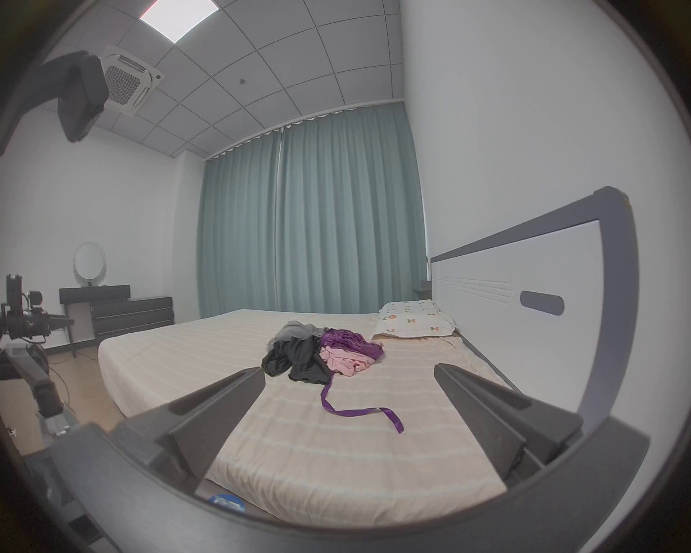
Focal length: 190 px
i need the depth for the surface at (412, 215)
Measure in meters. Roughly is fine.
1.82
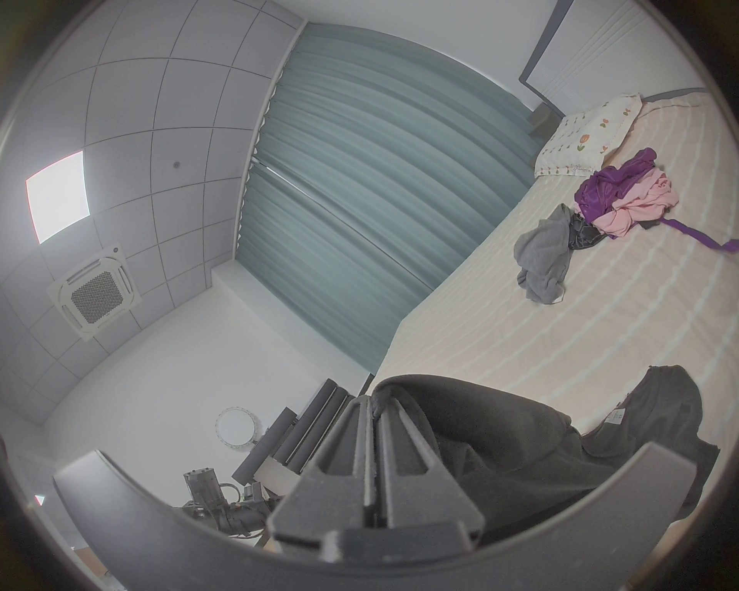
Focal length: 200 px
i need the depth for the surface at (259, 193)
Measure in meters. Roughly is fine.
2.09
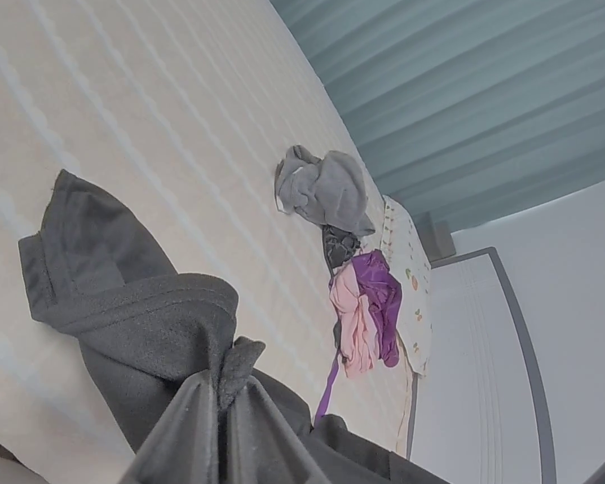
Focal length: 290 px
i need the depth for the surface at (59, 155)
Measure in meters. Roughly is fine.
0.20
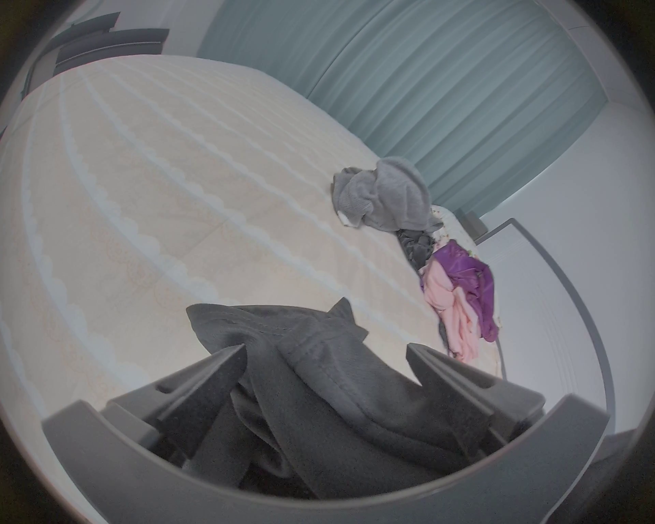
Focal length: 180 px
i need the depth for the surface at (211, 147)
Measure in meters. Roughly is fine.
0.19
